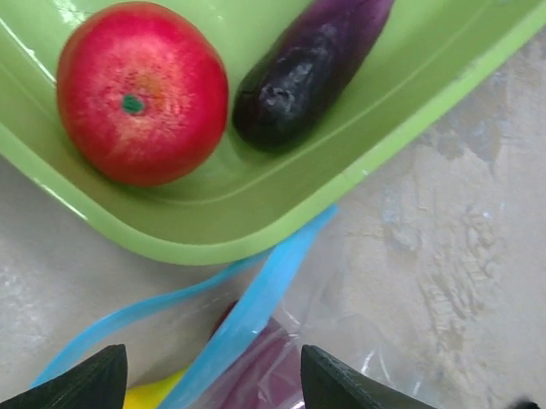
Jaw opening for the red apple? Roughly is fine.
Probably around 0.07 meters.
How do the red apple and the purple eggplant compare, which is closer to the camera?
The red apple is closest.
